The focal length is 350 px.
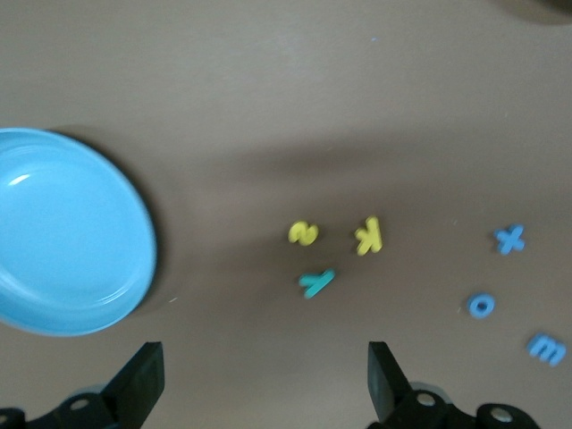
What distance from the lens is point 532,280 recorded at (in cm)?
34.9

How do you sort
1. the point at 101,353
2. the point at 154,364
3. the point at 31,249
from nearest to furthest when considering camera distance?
the point at 154,364, the point at 31,249, the point at 101,353

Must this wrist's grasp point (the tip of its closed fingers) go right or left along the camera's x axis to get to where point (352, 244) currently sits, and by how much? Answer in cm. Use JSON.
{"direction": "right", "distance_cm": 7.2}

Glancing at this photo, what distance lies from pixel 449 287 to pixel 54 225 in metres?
0.39

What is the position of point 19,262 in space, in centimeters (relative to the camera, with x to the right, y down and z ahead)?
(-25.9, 4.2, 32.9)

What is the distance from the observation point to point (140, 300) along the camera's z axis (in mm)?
326

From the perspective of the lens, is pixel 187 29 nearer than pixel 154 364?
No

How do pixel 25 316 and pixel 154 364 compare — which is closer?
pixel 154 364

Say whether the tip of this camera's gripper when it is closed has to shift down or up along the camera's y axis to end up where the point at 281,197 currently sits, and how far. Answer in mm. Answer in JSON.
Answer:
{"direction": "up", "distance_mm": 82}

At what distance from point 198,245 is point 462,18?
0.30m

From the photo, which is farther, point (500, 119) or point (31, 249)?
point (31, 249)

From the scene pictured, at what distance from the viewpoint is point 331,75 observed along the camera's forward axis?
0.29 metres

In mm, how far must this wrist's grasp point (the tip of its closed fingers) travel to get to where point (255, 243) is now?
178

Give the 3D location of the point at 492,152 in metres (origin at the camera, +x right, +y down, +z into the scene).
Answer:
(0.184, -0.060, 0.311)

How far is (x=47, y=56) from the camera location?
0.936ft

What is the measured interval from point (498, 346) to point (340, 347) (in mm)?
172

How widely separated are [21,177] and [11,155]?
0.02 m

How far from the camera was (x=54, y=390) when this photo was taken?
38.8 cm

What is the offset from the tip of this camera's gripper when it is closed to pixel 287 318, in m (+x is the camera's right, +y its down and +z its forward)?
(0.009, 0.042, 0.197)

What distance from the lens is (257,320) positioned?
0.36 metres

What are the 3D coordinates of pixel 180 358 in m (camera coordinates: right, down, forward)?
(-0.117, 0.153, 0.375)

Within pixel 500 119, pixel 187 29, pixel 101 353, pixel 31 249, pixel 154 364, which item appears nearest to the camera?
pixel 154 364

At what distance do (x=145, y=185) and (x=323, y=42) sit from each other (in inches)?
7.90

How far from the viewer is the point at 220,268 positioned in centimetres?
34.4

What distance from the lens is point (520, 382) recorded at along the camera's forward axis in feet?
1.26

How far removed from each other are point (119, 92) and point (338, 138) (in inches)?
7.59

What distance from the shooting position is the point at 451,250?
339mm
